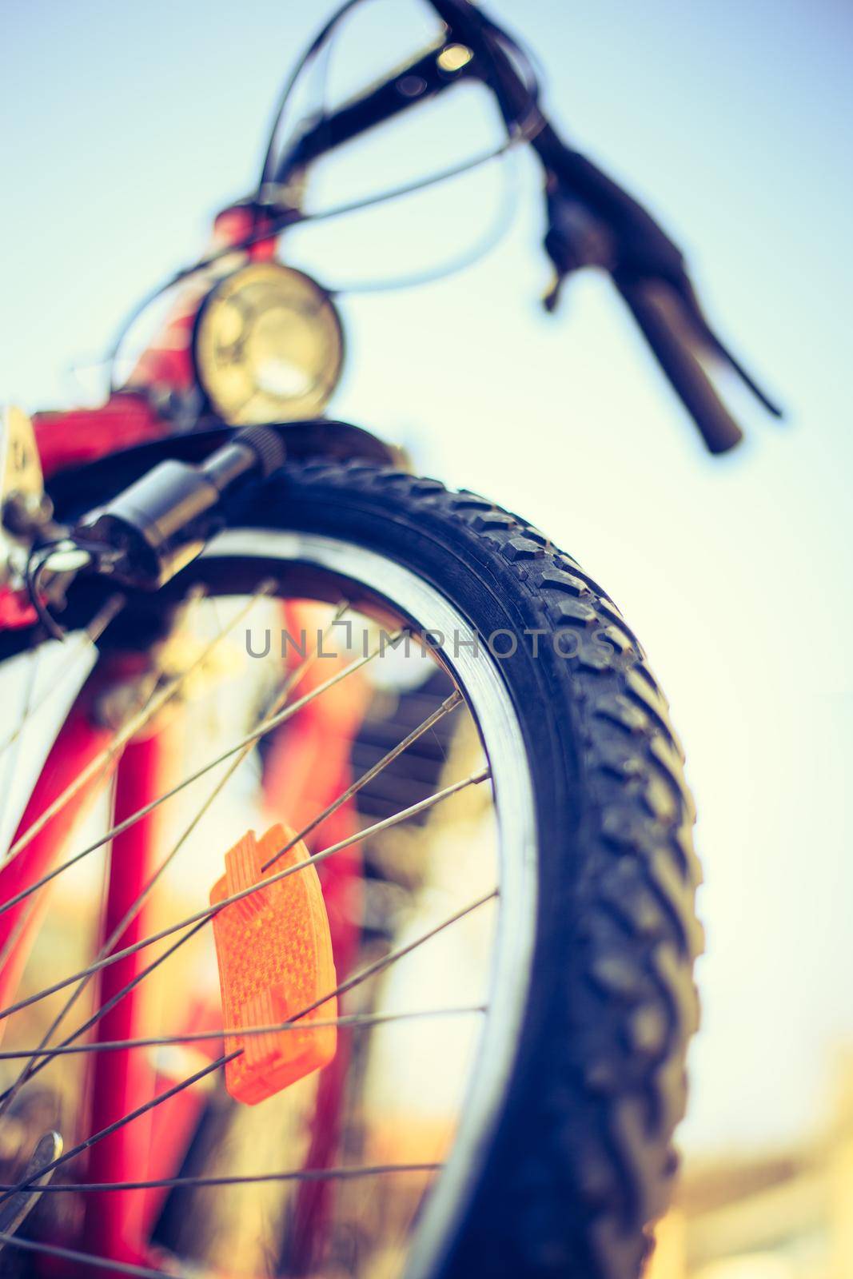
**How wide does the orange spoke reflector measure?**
About 35 millimetres.

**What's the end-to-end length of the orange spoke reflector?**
About 81 millimetres.

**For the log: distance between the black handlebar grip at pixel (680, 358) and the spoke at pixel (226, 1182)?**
About 391 millimetres.

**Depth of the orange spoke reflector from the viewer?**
About 283 millimetres.

